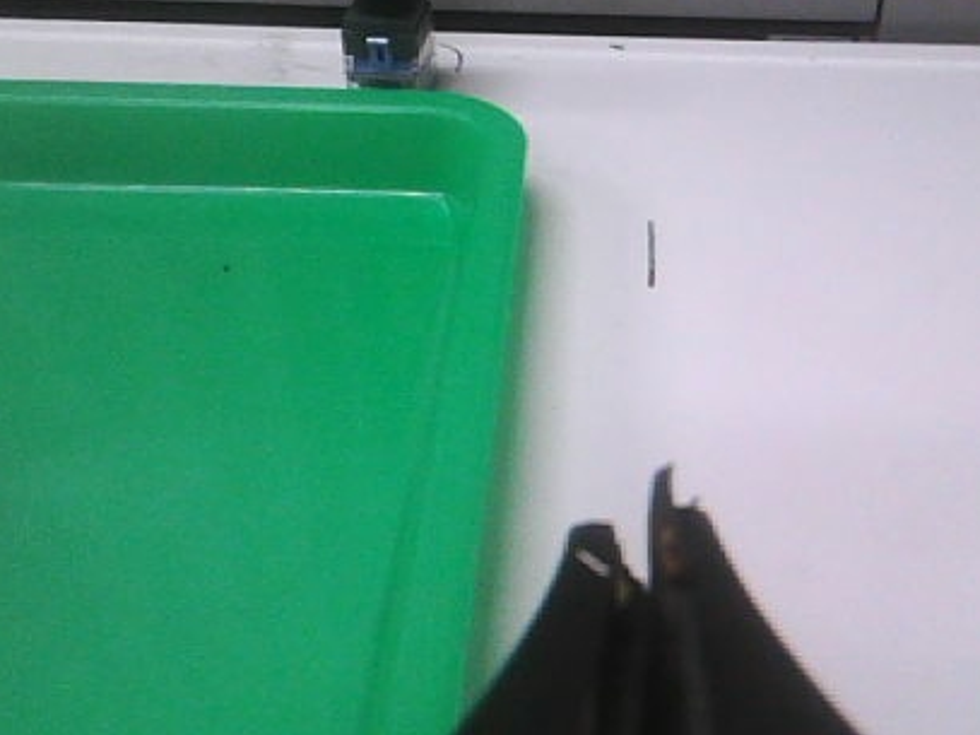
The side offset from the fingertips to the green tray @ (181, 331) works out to 13.5 cm to the left.
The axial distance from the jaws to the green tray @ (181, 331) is 22.7 cm.
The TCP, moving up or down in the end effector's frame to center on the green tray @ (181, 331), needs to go 6.6 cm down.
